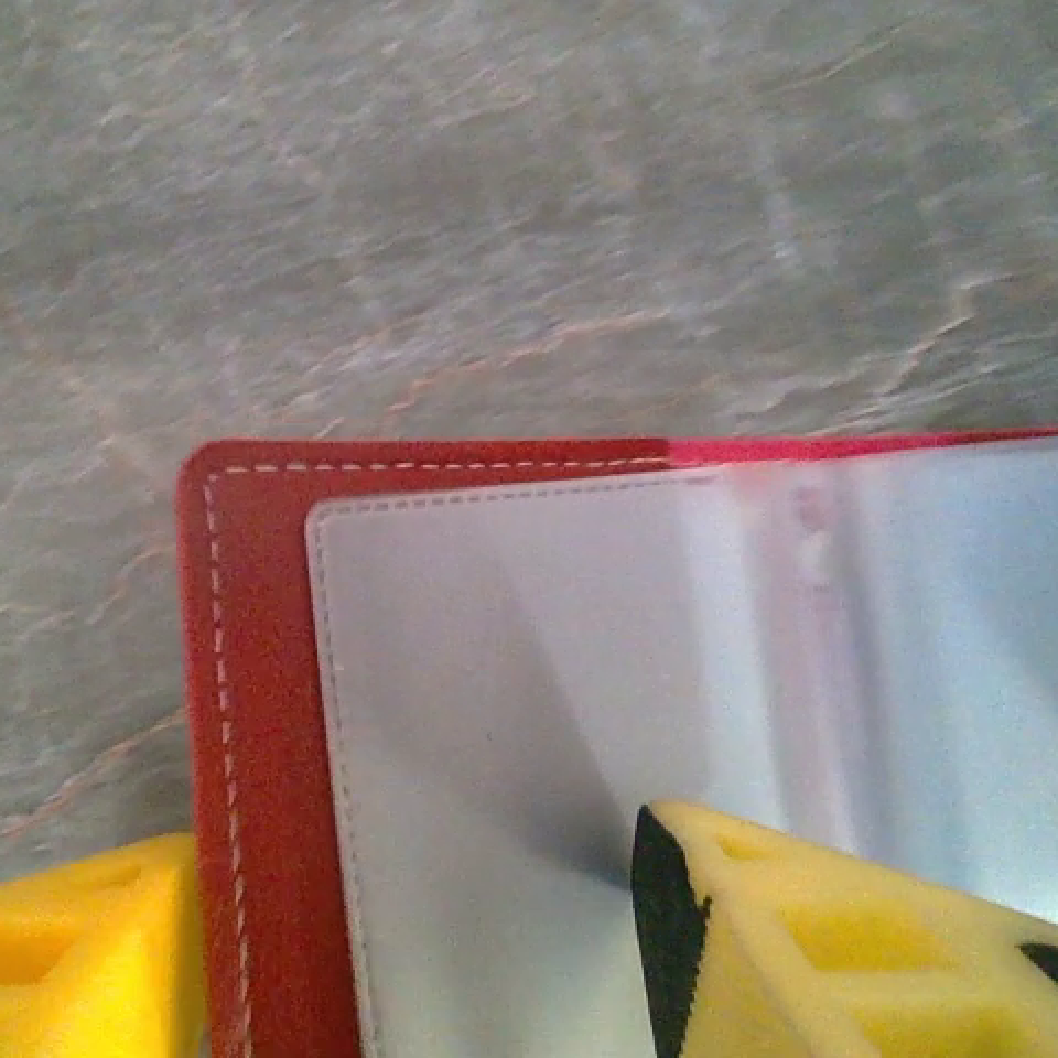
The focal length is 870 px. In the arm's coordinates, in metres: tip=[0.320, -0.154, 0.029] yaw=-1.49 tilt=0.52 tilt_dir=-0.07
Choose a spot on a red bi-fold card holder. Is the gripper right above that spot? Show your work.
Red bi-fold card holder: at (263, 810)
Spot straight below the gripper: (422, 845)
Error right in the picture ≈ -0.017 m
Error up in the picture ≈ 0.004 m
Picture right, in the arm's axes = (cos(yaw), sin(yaw)) = (cos(-1.49), sin(-1.49)) = (0.081, -0.997)
Picture up, in the arm's axes = (-sin(yaw), cos(yaw)) = (0.997, 0.081)
Move = error right × picture right + error up × picture up = -0.017 × (0.081, -0.997) + 0.004 × (0.997, 0.081) = (0.003, 0.017) m
Goal = tip + move = (0.320, -0.154) + (0.003, 0.017) = (0.323, -0.137) m
Distance to move = √(0.003² + 0.017²) = 0.017 m
Lined up (within 0.02 m)? 0.017 < 0.02, so yes
